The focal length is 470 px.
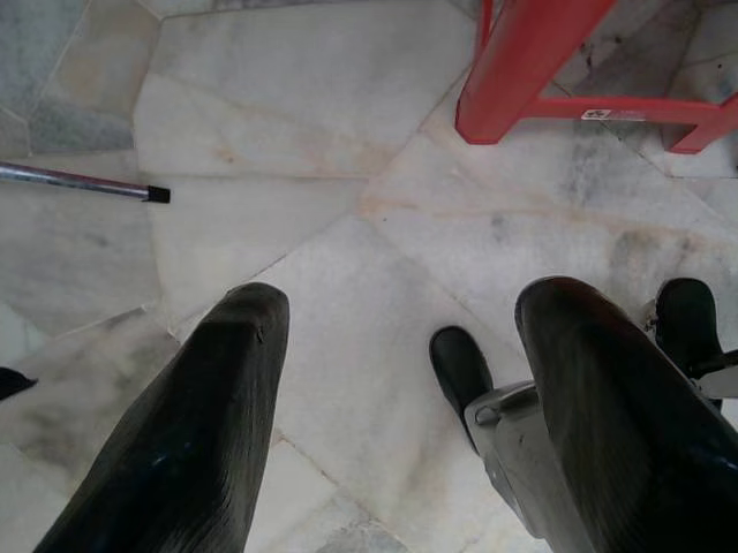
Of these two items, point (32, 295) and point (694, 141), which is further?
point (32, 295)

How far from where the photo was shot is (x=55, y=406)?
0.706m

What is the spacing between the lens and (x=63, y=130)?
2.294 ft

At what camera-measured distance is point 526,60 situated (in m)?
0.440

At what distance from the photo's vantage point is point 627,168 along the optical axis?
65.2 centimetres

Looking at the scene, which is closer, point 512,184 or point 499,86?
point 499,86

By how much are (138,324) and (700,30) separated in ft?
2.928

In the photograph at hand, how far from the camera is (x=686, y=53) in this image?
641 millimetres

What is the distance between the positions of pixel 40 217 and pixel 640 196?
0.874 m

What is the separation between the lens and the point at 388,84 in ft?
2.191

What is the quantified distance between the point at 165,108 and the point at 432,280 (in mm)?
468

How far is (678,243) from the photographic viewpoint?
651 millimetres

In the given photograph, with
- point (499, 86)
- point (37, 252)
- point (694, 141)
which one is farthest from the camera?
point (37, 252)

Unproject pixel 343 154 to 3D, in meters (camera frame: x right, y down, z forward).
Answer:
(-0.048, -0.176, 0.672)

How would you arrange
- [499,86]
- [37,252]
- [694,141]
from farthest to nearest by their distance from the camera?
[37,252]
[694,141]
[499,86]

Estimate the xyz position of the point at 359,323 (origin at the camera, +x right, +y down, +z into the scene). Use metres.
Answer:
(-0.025, 0.065, 0.671)

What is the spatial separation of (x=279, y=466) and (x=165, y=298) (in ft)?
0.970

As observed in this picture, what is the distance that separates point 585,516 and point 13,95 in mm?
915

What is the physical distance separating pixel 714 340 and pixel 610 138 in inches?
11.88

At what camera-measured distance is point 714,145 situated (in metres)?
0.645

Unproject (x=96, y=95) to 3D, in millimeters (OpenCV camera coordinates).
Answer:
(-421, -274, 696)

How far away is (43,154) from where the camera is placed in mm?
701
